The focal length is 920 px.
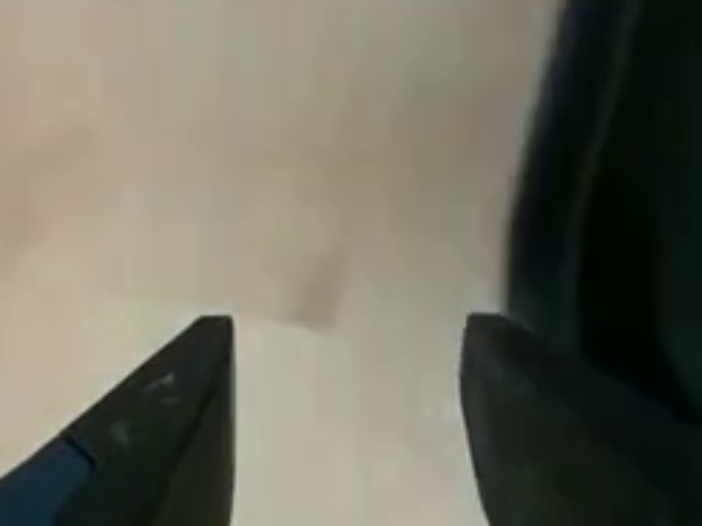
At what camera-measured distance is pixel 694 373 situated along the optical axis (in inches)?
5.18

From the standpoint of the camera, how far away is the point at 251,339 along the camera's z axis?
0.16 m

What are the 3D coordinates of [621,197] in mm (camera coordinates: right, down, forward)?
(37, -9, 130)

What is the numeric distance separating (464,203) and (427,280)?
1.4 cm

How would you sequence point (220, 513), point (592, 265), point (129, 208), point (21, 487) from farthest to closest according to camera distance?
point (129, 208) → point (592, 265) → point (220, 513) → point (21, 487)

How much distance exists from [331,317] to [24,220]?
5.9 centimetres

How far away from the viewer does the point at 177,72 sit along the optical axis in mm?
150

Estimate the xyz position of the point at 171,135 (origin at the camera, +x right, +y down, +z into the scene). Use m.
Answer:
(-0.031, -0.022, 0.154)

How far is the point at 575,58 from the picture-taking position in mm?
131

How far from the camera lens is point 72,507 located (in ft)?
0.20

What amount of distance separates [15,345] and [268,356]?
0.05 metres

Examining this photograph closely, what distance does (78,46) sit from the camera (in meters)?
0.15

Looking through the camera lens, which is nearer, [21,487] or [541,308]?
[21,487]

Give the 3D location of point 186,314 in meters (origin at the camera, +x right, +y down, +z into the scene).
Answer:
(-0.030, 0.009, 0.164)

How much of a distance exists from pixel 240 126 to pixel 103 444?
88mm

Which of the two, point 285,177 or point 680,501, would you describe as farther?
point 285,177

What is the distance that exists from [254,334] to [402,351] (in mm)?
26

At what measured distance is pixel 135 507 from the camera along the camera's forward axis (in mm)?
63

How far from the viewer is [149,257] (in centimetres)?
16.2

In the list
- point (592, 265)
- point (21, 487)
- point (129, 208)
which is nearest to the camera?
point (21, 487)

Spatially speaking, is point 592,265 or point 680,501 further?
point 592,265

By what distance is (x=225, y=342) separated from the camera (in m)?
0.10

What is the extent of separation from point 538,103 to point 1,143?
9.4 centimetres
